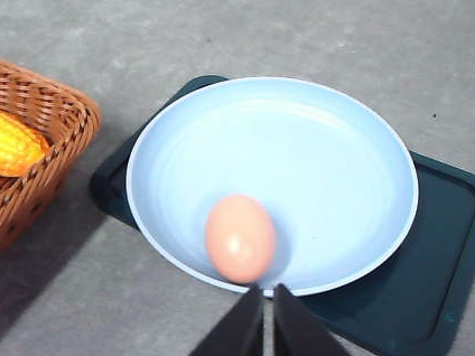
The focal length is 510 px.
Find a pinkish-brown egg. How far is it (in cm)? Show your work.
Position in the image: (240, 237)
Edge pixels: (240, 195), (240, 283)
Apparent span = 283 - 195 = 88 px
Real span ~ 5.4 cm
Distance = focal length * real span / apparent span = 510 * 5.4 / 88 = 31.3 cm
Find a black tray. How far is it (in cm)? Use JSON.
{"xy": [436, 280], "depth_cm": 33.1}
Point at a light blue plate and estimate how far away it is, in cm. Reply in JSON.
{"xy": [346, 157], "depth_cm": 38.8}
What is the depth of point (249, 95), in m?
0.413
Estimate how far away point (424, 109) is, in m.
0.446
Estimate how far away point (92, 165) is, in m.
0.390
